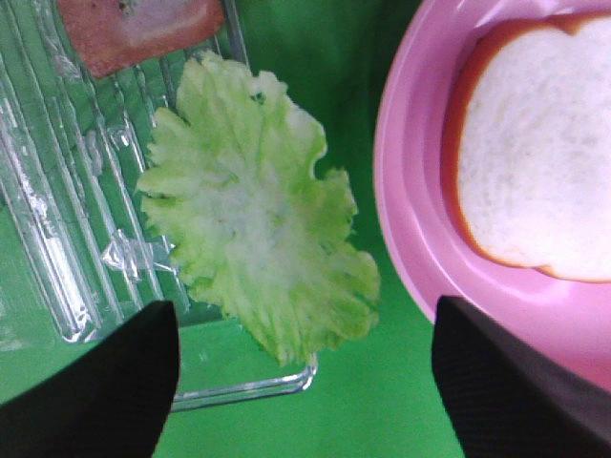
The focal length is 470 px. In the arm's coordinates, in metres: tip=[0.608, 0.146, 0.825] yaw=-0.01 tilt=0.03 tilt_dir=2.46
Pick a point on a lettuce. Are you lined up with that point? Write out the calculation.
Lettuce: at (260, 229)
Where the gripper would land: (304, 277)
Error right in the image ≈ -0.016 m
Error up in the image ≈ 0.009 m
Image right, in the arm's axes = (cos(yaw), sin(yaw)) = (cos(-0.01), sin(-0.01)) = (1.000, -0.010)
Image up, in the arm's axes = (-sin(yaw), cos(yaw)) = (0.010, 1.000)
Move = error right * image right + error up * image up = -0.016 * (1.000, -0.010) + 0.009 * (0.010, 1.000) = (-0.016, 0.009) m
Goal = tip + move = (0.608, 0.146) + (-0.016, 0.009) = (0.592, 0.155) m
Distance to move = sqrt((-0.016)^2 + 0.009^2) = 0.018 m
Lined up (within 0.02 m)? 0.018 < 0.02, so yes
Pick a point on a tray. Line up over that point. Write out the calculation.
Tray: at (81, 264)
Where the gripper would land: (304, 277)
Error right in the image ≈ -0.102 m
Error up in the image ≈ -0.030 m (as if seen from straight overhead; perspective puts the point's pixel above the landing spot)
Image right, in the arm's axes = (cos(yaw), sin(yaw)) = (cos(-0.01), sin(-0.01)) = (1.000, -0.010)
Image up, in the arm's axes = (-sin(yaw), cos(yaw)) = (0.010, 1.000)
Move = error right * image right + error up * image up = -0.102 * (1.000, -0.010) + (-0.030) * (0.010, 1.000) = (-0.102, -0.029) m
Goal = tip + move = (0.608, 0.146) + (-0.102, -0.029) = (0.506, 0.117) m
Distance to move = sqrt((-0.102)^2 + (-0.029)^2) = 0.106 m
Already lined up (within 0.02 m)? 0.106 >= 0.02, so no
